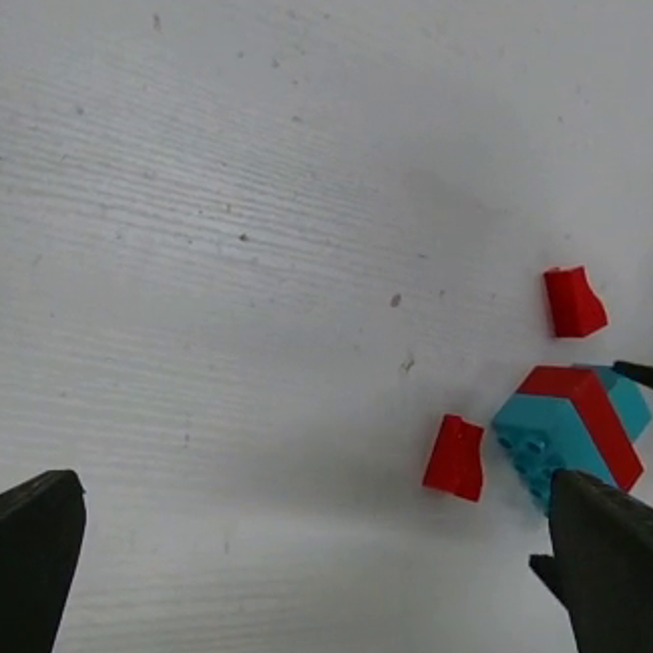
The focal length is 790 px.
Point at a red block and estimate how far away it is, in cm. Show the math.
Pixel: (453, 471)
Edge pixels: (450, 492), (470, 424)
Size in the image = √((470 - 450)² + (492 - 424)²) = 71 px
Physical size ≈ 3.0 cm
Depth = focal length · physical size / size in the image = 790 · 3.0 / 71 = 33.4 cm
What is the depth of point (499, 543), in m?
0.359
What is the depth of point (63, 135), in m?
0.237
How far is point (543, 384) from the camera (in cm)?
34.9
